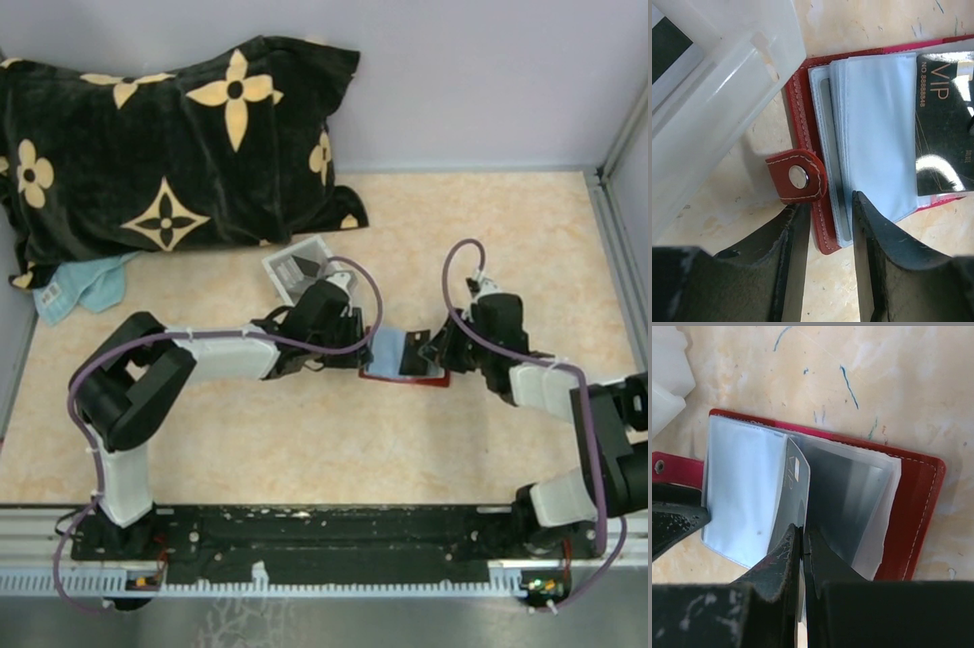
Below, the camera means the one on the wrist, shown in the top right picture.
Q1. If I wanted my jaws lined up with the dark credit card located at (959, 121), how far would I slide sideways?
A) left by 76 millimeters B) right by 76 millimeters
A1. B)

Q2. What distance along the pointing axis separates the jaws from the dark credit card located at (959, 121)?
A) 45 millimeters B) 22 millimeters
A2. A)

